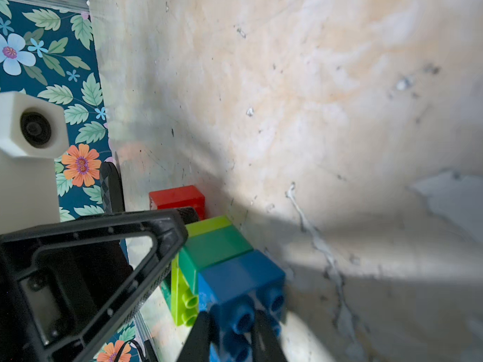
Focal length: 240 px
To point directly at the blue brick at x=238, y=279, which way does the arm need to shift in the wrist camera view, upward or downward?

up

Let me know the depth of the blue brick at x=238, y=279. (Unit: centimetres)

about 9 cm

